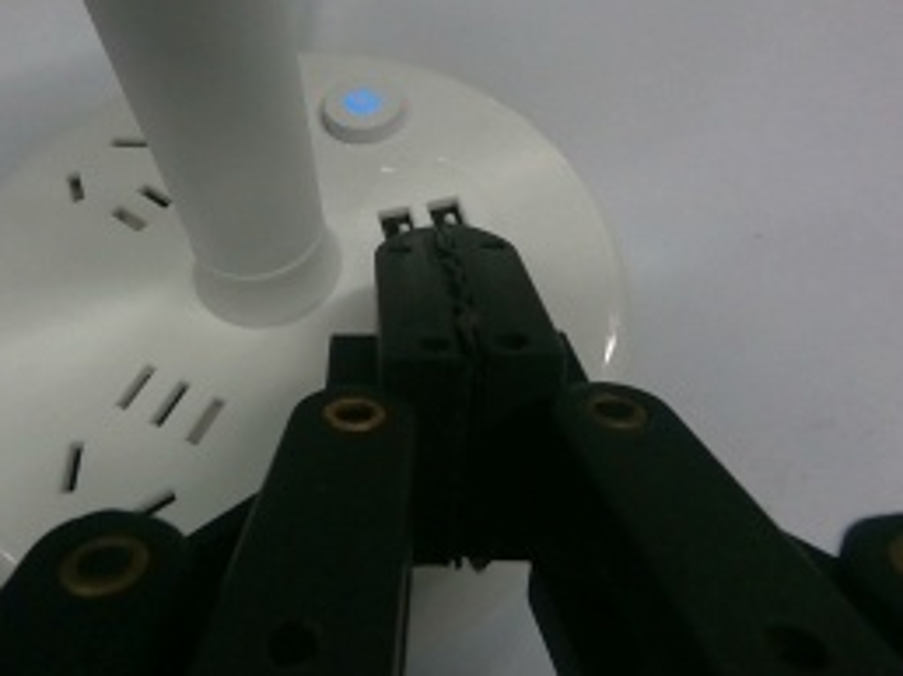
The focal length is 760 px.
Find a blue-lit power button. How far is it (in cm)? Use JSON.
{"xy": [365, 110], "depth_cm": 14.5}
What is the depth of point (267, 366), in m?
0.116
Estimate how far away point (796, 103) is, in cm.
18.3
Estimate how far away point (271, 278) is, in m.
0.115
